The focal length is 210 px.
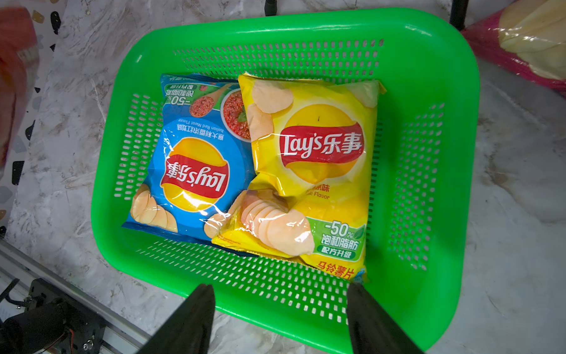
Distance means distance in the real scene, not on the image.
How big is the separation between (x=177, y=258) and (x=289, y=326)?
0.15 meters

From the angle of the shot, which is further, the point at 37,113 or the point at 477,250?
the point at 37,113

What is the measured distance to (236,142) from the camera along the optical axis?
0.798 feet

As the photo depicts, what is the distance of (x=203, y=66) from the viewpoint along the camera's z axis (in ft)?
0.89

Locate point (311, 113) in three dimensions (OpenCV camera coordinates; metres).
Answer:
(0.028, -0.057, 0.201)

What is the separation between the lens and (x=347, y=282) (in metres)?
0.23

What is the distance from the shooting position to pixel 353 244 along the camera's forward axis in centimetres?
19.8

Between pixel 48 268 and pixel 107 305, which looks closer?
pixel 107 305

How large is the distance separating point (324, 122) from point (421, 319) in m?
0.16

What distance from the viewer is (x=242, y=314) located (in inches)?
7.59

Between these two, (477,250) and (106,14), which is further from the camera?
(106,14)

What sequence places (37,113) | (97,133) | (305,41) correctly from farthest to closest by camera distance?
(37,113)
(97,133)
(305,41)

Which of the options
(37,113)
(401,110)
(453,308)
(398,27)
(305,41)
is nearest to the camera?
(453,308)

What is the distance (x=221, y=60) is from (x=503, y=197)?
1.122ft

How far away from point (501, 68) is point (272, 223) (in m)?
0.29

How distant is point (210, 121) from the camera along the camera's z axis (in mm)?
238

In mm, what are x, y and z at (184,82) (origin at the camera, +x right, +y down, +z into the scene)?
(-122, -109, 257)

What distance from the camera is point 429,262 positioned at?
0.16m

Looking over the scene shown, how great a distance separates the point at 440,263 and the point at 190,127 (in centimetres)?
26.0

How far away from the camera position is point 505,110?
0.750 feet

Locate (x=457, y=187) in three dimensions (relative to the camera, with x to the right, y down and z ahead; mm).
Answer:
(126, 7, 154)

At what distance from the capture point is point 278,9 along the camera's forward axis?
31.5cm

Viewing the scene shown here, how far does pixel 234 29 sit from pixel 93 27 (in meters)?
0.44
